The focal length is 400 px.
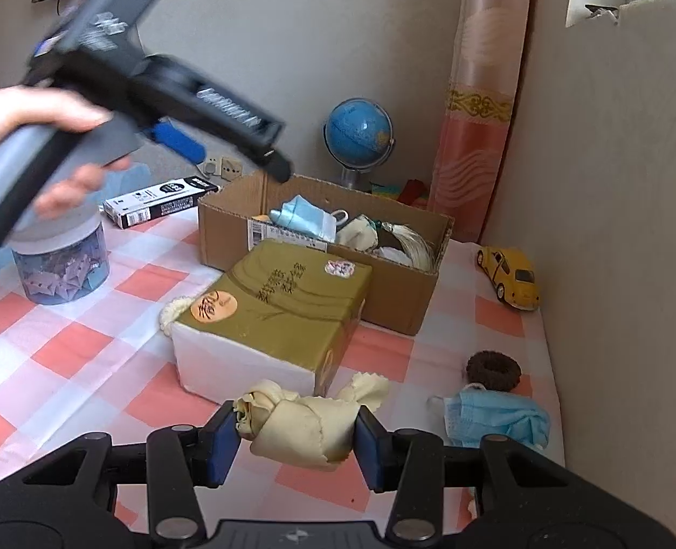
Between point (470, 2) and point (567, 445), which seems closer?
point (567, 445)

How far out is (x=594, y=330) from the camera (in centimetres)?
28.0

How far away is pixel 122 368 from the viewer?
0.258m

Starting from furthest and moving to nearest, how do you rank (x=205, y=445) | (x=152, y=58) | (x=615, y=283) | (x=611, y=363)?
(x=615, y=283)
(x=611, y=363)
(x=152, y=58)
(x=205, y=445)

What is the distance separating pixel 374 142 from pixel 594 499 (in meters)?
1.138

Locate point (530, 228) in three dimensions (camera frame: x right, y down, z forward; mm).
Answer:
(285, -73, 544)

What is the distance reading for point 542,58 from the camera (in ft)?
1.965

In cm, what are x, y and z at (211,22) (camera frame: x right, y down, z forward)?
(-42.3, -92.9, 119.6)

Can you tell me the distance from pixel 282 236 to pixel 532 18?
811mm

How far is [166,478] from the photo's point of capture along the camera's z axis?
0.215 ft

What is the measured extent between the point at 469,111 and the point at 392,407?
73.5 cm

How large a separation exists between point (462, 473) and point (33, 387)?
0.947ft

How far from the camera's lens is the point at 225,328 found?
225mm

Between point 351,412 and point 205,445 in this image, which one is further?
point 351,412

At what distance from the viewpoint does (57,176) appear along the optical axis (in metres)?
0.177

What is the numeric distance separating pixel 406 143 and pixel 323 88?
0.327 m

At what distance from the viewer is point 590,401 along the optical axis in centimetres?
24.9

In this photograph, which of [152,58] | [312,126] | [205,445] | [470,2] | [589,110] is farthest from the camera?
[312,126]

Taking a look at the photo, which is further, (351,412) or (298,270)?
(298,270)

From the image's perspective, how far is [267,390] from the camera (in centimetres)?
13.0

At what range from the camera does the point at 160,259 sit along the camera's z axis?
39.8cm

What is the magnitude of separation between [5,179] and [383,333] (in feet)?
0.983

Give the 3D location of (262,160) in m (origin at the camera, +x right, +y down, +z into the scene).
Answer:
(-0.046, -0.072, 0.240)
